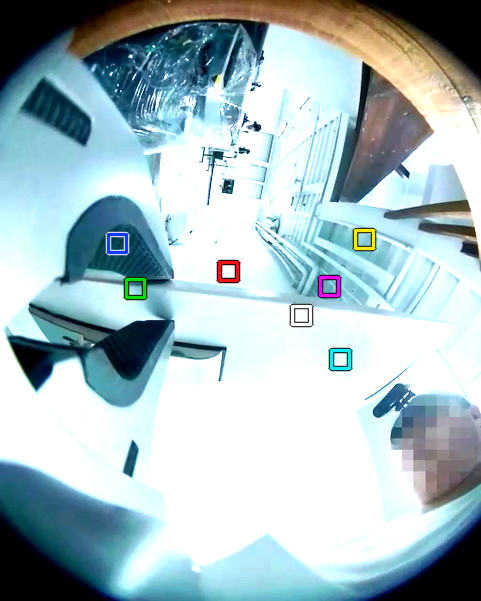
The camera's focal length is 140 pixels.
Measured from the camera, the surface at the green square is 8.8 cm away.
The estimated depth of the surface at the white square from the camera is 10.4 cm.
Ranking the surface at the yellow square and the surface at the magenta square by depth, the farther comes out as the surface at the magenta square.
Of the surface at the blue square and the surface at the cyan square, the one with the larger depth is the surface at the cyan square.
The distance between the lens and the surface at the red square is 232.0 cm.
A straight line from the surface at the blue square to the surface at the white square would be 12.2 cm long.
